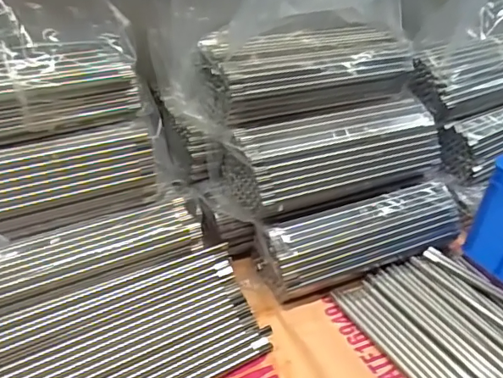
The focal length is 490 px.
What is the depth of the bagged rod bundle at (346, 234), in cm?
53.3
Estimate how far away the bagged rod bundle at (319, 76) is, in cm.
53.8
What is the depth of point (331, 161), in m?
0.497
